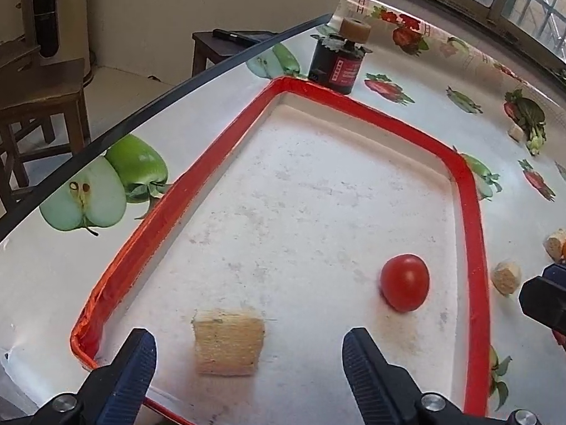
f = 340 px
[request] From the rough beige chunk located at (226, 337), is the red-rimmed tray located at (276, 237) down or up in the frame?
[reply] Up.
[request] For the smooth round tomato located at (405, 274), the stationary target, which direction must the rough beige chunk located at (226, 337) be moved horizontally in the image?
[reply] Right.
[request] Measured against the red-rimmed tray located at (276, 237), does the smooth round tomato located at (405, 274) sit left or right in the frame?
[reply] Right.
[request] If the red-rimmed tray located at (276, 237) stays put, does the rough beige chunk located at (226, 337) need a nudge closer to the camera or farther from the camera to meet it?
[reply] Farther.
